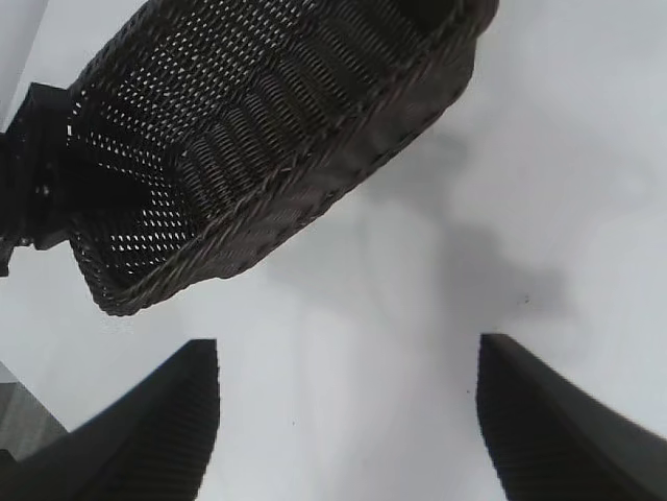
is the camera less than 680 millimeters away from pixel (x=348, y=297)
Yes.
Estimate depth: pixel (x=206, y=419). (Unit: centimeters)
11.2 centimeters.
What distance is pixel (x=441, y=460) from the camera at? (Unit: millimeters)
288 millimeters.
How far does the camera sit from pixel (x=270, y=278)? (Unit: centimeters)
37.2 centimeters.
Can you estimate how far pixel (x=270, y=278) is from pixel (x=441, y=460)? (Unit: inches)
6.3 inches.
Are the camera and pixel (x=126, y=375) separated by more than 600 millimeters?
No.
